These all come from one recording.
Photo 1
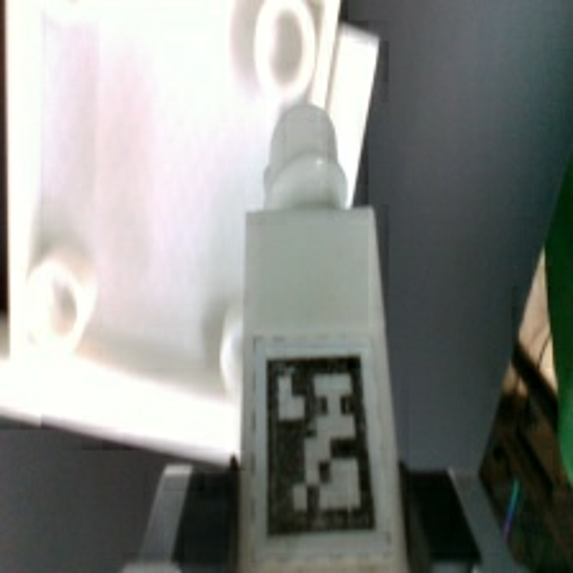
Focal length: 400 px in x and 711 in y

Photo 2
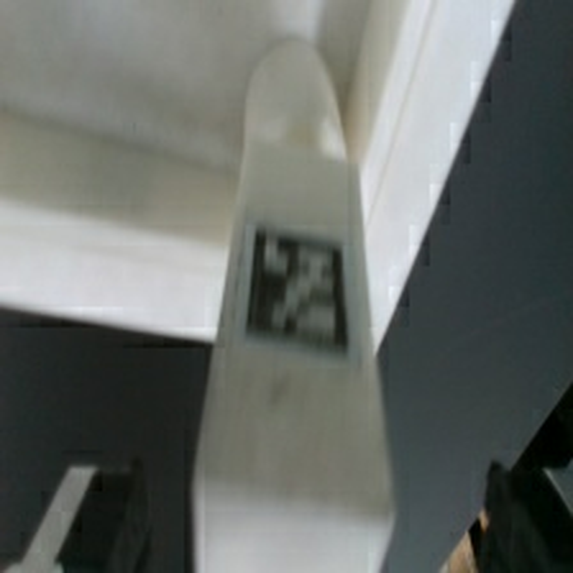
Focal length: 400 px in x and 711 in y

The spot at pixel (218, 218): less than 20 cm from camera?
yes
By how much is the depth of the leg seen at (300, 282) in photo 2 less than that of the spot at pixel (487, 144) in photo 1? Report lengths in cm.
18.1 cm
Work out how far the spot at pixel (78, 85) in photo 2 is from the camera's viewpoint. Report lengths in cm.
13.5 cm
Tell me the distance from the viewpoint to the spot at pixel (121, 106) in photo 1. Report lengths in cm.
23.9 cm
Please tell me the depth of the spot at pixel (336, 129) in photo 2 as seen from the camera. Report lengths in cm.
12.3 cm
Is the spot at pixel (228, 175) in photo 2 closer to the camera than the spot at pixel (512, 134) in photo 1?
yes
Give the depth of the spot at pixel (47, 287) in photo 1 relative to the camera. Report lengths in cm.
24.0 cm
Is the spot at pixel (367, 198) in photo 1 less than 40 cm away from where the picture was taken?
yes
